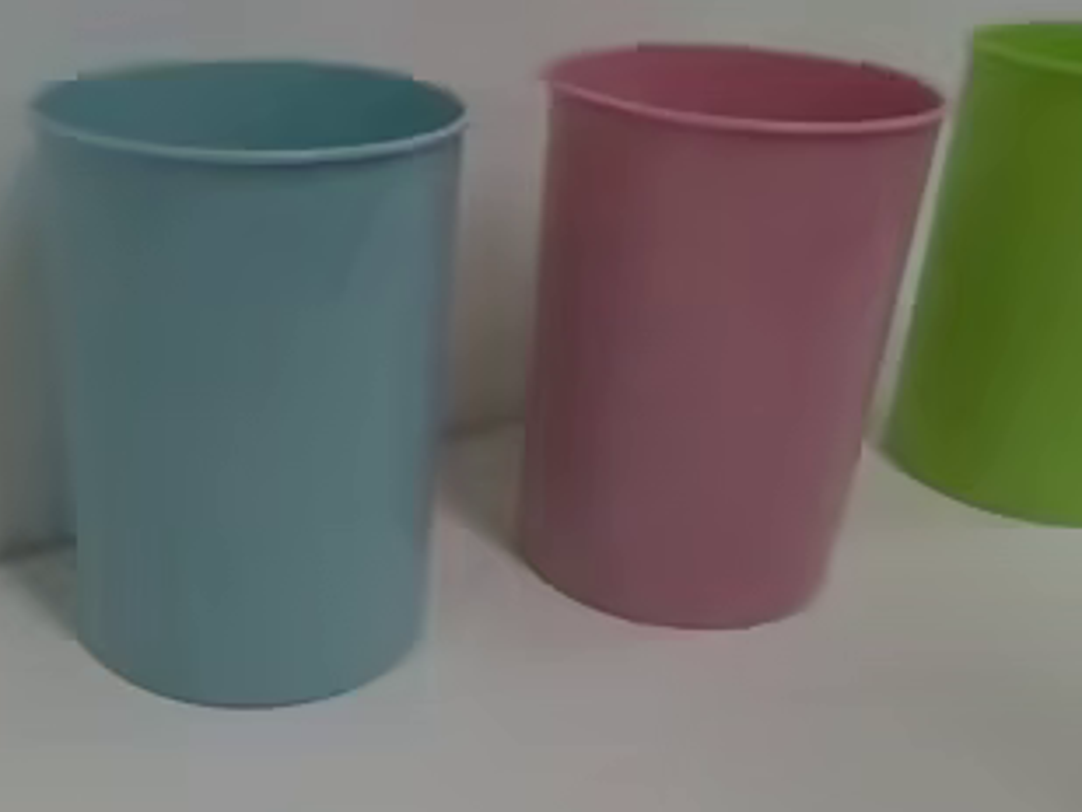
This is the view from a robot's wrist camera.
The real-world width of the pink bin at pixel (716, 285) is close to 14.4 cm.
